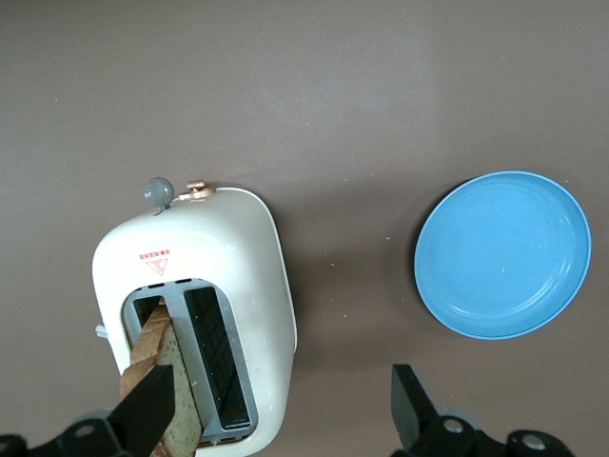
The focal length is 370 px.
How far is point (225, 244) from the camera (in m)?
0.277
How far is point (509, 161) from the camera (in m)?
0.413
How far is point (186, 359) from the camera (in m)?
0.296
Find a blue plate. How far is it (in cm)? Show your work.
Pixel: (503, 255)
Edge pixels: (502, 171), (502, 339)
Size in the image = 339 - 171 = 168 px
Real size ≈ 19.9 cm
Distance from the camera = focal length · real size / size in the image = 370 · 19.9 / 168 = 43.8 cm
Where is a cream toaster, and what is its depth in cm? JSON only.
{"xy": [243, 258], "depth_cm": 28.2}
